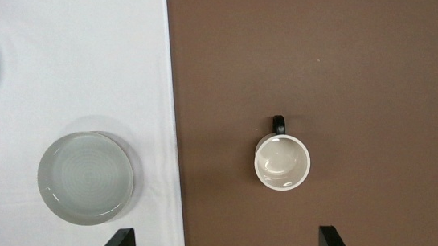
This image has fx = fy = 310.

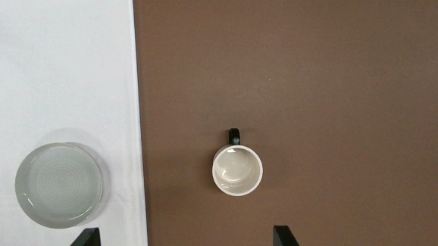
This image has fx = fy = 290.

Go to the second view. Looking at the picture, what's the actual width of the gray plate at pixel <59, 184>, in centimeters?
18.4 centimeters
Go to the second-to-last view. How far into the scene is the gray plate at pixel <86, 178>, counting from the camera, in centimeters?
60.5 centimeters
